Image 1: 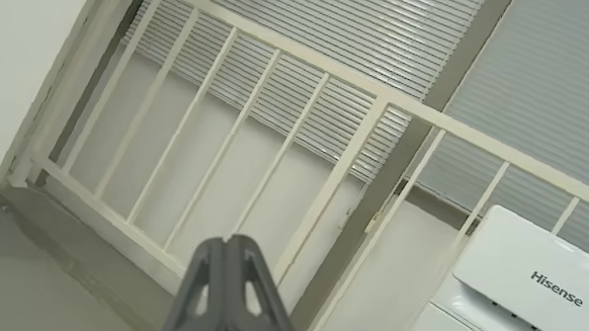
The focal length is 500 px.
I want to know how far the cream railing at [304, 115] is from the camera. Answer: 1.34 m
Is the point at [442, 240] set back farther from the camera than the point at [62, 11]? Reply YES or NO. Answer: YES
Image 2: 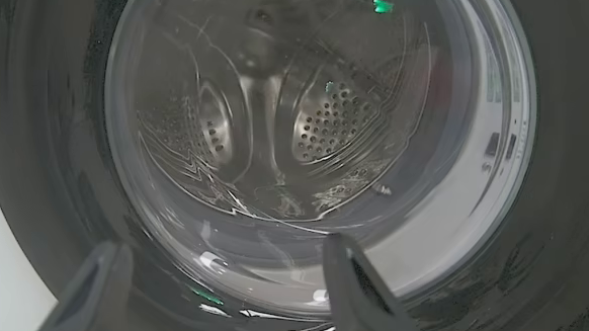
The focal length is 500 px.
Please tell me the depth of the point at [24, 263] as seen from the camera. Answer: 0.39 m
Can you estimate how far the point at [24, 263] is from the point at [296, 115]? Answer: 0.26 m
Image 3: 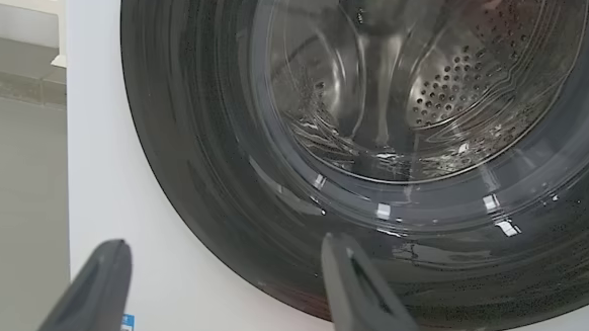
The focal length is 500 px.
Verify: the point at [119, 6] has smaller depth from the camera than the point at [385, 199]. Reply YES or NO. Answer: YES
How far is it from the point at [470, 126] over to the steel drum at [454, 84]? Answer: 0.04 m
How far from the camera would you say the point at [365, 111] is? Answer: 0.41 m
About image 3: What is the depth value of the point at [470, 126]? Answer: 0.41 m
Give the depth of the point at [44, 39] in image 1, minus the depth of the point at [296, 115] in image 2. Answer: 0.67 m
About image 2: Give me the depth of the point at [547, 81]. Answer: 0.30 m
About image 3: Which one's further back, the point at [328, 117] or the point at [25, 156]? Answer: The point at [25, 156]
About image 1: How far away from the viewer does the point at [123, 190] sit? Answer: 1.45 m
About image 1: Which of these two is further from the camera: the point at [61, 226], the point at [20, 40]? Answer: The point at [61, 226]
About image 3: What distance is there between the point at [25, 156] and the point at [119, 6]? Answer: 0.61 m
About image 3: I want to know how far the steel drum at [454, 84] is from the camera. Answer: 0.40 m
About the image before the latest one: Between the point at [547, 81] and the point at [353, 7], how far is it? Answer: 0.14 m
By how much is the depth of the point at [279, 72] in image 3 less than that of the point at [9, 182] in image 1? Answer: 1.04 m
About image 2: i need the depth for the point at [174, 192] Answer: 0.40 m
